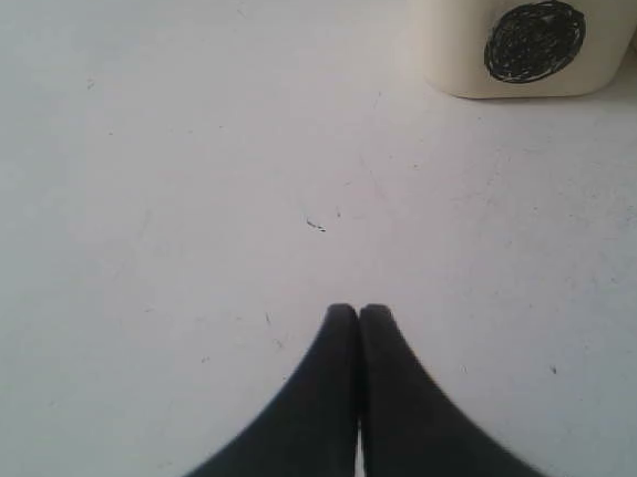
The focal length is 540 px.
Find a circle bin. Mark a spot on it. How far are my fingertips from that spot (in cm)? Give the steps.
Where the fingertips would meet: at (358, 344), depth ≈ 12.0 cm
Circle bin: at (534, 35), depth ≈ 37.6 cm
Forward = object depth - fingertip depth = 37.6 - 12.0 = 25.6 cm
Right of the fingertips ≈ 12.4 cm
Down from the fingertips ≈ -14.4 cm
Distance = √(forward² + right² + down²) = √(25.6² + 12.4² + (-14.4)²) = 31.9 cm
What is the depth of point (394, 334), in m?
0.10
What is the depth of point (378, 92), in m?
0.43
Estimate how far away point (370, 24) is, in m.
0.52
